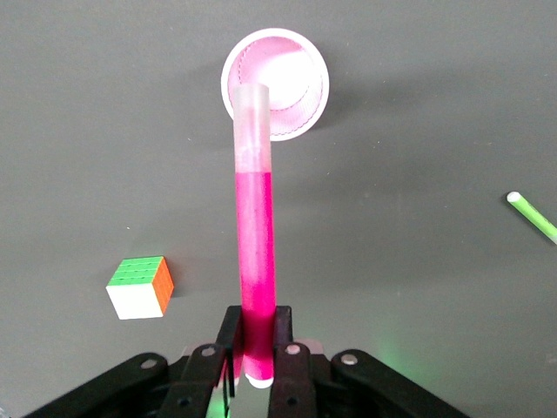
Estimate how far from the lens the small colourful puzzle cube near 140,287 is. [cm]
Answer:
It's 43.3 cm away.
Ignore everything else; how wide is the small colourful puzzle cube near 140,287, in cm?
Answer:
roughly 8.7 cm
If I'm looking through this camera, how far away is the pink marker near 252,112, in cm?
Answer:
Approximately 13.7 cm.
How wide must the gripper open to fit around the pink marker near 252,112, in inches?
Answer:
It measures about 0.6 in.
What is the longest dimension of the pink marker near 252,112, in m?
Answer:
Approximately 0.130 m.
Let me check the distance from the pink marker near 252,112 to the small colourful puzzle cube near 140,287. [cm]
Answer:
Straight line: 36.8 cm.
